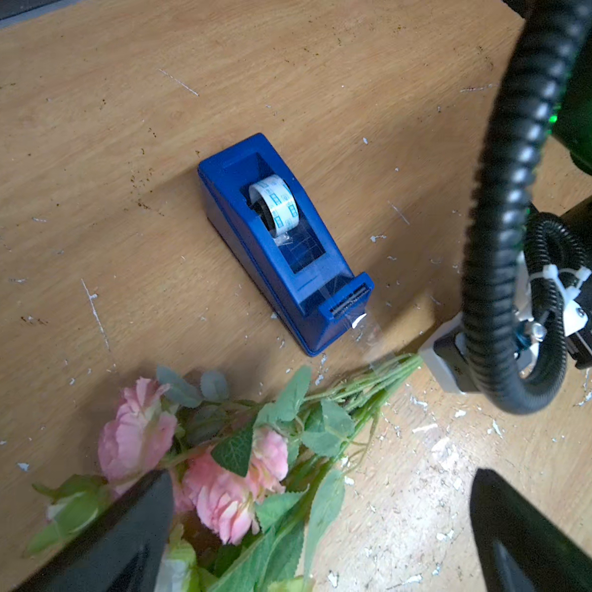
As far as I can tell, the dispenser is 23.8 cm from the camera.
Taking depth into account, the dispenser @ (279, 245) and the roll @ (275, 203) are 2.8 cm apart.
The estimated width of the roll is 2.6 cm.
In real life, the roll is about 3.8 cm long.
